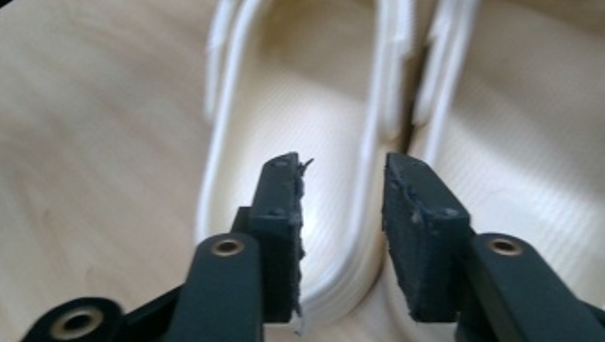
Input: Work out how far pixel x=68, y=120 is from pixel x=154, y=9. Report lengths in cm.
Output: 12.4
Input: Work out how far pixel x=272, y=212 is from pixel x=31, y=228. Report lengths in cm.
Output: 23.9
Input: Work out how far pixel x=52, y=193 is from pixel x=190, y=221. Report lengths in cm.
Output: 10.5
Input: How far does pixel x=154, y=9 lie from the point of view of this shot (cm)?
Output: 34.2
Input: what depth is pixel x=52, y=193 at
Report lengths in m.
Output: 0.259
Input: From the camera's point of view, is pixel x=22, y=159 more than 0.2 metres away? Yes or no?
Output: yes
